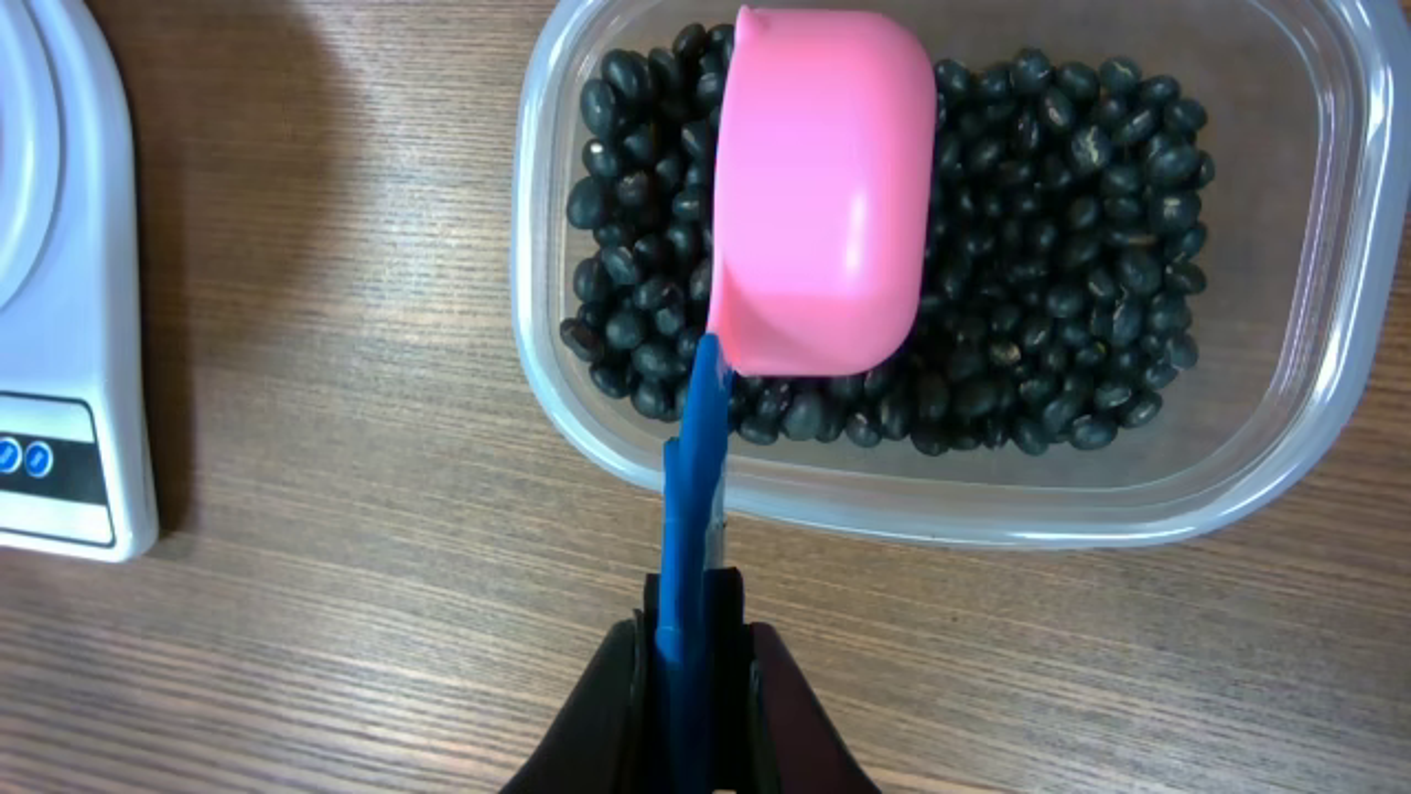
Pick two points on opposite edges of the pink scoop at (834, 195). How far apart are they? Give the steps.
Actual size ≈ 3.8 cm
Edge pixels: (717, 185), (925, 203)
Size in pixels = sqrt((925 - 717)^2 + (203 - 185)^2) = 209 px
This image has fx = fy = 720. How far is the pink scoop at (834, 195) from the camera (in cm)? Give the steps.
Depth = focal length * actual size / size in pixels = 720 * 3.8 / 209 = 13.1 cm
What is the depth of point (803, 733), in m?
0.065
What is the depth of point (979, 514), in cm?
13.9
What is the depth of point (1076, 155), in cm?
16.4
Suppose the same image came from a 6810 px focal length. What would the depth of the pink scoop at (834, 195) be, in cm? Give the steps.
Depth = focal length * actual size / size in pixels = 6810 * 3.8 / 209 = 123.8 cm
